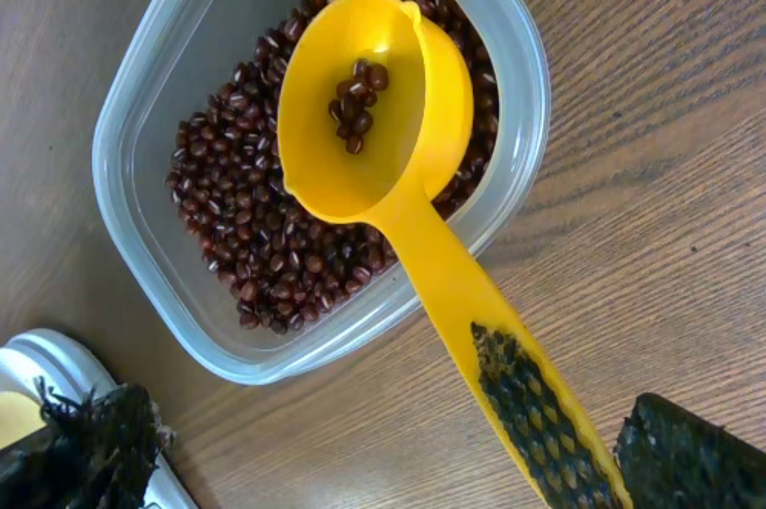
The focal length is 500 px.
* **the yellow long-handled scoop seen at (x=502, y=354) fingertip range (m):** 0.029
